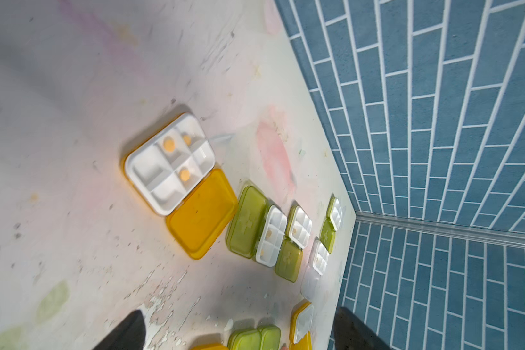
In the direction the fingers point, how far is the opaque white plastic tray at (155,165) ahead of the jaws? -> 5.5 inches or so.
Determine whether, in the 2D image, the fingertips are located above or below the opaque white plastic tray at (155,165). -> The fingertips appear below the opaque white plastic tray at (155,165) in the 2D image.
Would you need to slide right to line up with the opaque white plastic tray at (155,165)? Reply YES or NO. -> NO.
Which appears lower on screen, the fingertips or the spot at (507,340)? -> The spot at (507,340) is lower in the picture.
